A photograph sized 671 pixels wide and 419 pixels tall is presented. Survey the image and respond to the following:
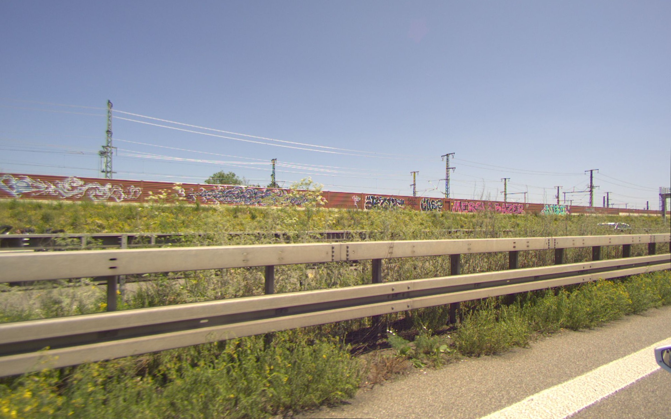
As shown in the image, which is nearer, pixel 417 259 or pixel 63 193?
pixel 417 259

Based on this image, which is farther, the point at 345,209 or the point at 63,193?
the point at 345,209

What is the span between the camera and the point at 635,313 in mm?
5284

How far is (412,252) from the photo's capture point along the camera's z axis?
4.09 meters

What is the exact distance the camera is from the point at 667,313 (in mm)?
5289

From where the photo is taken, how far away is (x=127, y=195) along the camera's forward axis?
104 feet

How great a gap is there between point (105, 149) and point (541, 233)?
4466 centimetres

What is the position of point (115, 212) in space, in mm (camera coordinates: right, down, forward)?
(-18352, 11, 28353)

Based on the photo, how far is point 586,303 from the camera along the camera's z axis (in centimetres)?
479

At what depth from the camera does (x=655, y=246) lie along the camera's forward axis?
854cm

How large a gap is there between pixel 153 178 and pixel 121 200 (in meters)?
3.32

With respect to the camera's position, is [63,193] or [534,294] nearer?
[534,294]

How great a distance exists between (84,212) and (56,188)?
449 centimetres

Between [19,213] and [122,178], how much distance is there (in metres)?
7.81

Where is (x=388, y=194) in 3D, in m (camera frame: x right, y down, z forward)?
(6.94, -2.36, 47.27)

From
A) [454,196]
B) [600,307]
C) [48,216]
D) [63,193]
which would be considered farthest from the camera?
[454,196]

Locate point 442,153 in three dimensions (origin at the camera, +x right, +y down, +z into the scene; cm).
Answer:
(2033, -1098, 6703)

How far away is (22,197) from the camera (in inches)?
1057

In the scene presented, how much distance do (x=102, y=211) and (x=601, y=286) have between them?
32.4m

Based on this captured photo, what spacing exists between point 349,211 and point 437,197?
60.7 ft

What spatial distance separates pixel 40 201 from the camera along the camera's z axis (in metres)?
26.9

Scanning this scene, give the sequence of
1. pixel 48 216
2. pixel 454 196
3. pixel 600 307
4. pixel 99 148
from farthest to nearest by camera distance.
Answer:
pixel 454 196
pixel 99 148
pixel 48 216
pixel 600 307

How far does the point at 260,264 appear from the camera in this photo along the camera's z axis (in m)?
3.31
